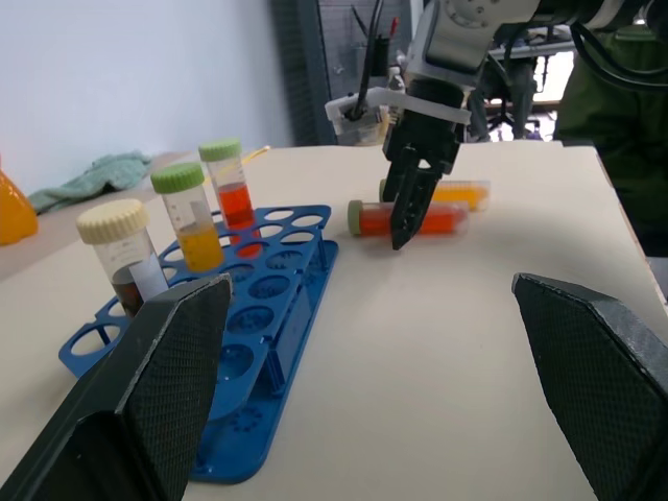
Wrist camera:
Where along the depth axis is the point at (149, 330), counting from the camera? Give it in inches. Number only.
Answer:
2.7
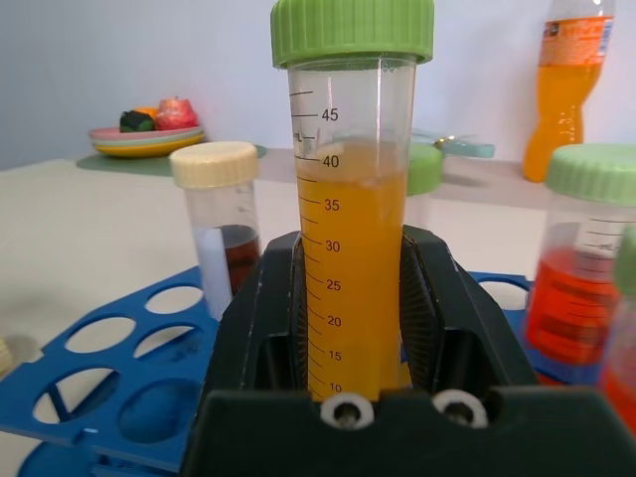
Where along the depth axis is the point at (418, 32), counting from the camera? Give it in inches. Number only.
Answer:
2.9
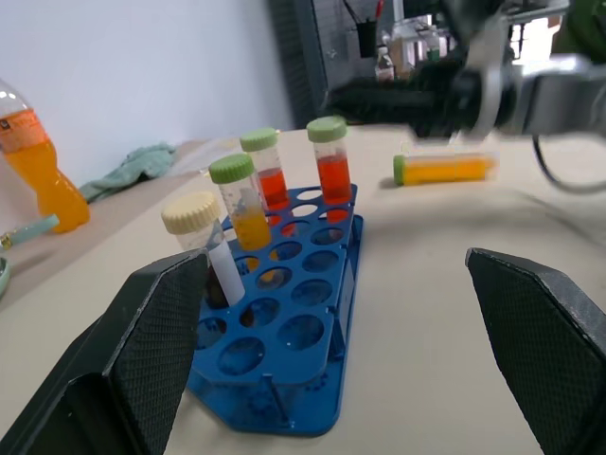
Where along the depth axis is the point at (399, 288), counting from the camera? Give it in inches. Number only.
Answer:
11.7
